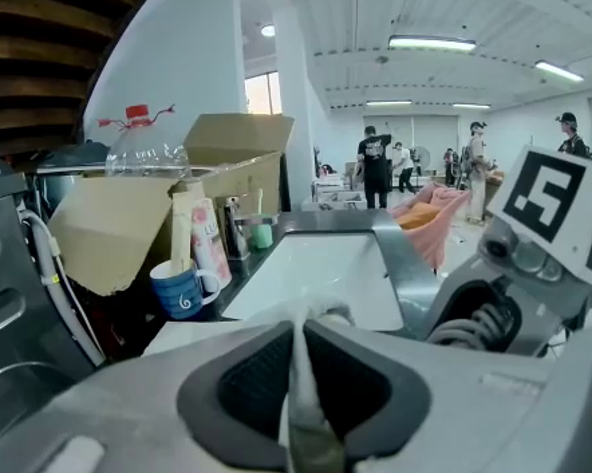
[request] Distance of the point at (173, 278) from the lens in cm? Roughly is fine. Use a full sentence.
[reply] Relative to the camera, the point at (173, 278) sits at a depth of 26cm.
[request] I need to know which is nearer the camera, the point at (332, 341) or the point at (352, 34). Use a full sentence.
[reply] Of the point at (332, 341) and the point at (352, 34), the lower depth value goes to the point at (332, 341).
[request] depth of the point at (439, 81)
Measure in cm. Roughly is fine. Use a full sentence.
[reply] The distance between the lens and the point at (439, 81) is 293cm.
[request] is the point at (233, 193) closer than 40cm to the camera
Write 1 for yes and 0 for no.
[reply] 0
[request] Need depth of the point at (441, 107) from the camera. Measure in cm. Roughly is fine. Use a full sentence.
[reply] In this image, the depth of the point at (441, 107) is roughly 356cm.
